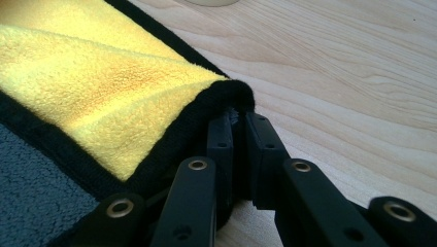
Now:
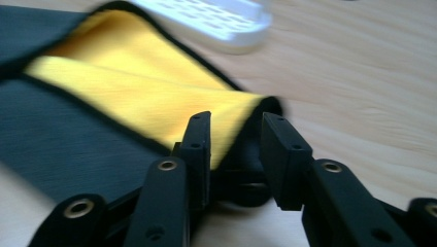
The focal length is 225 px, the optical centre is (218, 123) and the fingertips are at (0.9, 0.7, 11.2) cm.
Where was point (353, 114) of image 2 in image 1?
[354, 84]
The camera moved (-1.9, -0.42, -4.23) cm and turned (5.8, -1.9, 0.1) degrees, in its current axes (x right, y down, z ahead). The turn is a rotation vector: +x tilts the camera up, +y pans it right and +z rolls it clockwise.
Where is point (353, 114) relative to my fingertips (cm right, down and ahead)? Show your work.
Same point in image 1: (354, 84)
Lens distortion: small
Without the rotation = (354, 84) rotated by (-5.8, 1.9, -0.1) degrees = (363, 106)
Parallax in x = 363 - 353 = 10 px
Pixels from centre = 363 - 218 = 145 px
Depth = (focal length * move right - pixels from centre * move ahead) / parallax = (225 * (-1.9) - 145 * (-4.23)) / 10 = (-427.5 - (-613.35)) / 10 = 185.85 / 10 = 18.6 cm
Right of the camera = (x - centre x) * depth / focal length = (353 - 218) * 18.6 / 225 = 11.2 cm
Down from the camera = (y - centre y) * depth / focal length = (114 - 123) * 18.6 / 225 = -0.7 cm
From the fingertips = (right, down, depth) - fingertips = (11.2, -0.7, 18.6) - (0.9, 0.7, 11.2) = (10.3, -1.4, 7.4) cm
Between the fingers? no
